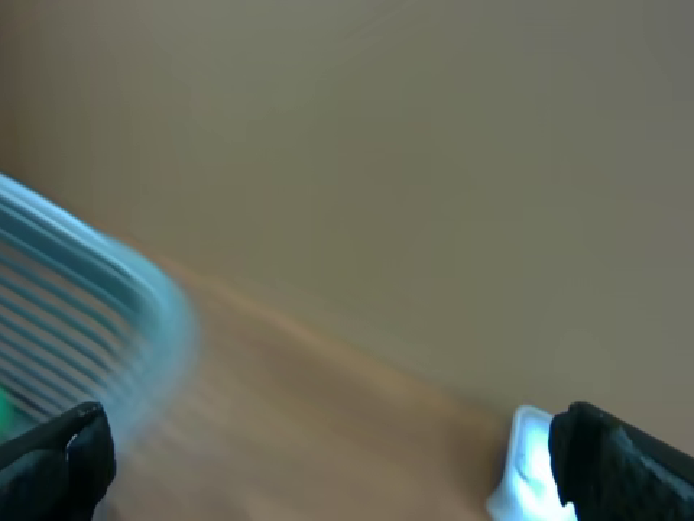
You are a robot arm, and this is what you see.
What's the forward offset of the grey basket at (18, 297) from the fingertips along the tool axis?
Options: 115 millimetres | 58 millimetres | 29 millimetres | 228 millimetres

228 millimetres

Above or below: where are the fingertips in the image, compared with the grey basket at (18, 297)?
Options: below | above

below

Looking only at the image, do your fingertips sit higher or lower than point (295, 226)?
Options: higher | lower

lower

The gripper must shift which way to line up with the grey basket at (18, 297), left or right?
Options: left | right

left

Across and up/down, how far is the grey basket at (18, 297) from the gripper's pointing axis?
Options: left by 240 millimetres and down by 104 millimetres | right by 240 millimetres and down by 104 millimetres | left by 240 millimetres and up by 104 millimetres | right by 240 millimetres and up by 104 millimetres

left by 240 millimetres and down by 104 millimetres

